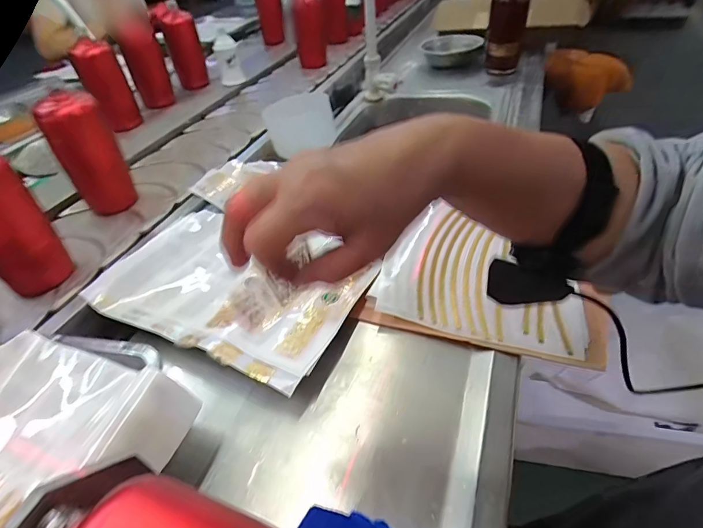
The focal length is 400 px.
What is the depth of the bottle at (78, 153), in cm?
60.4
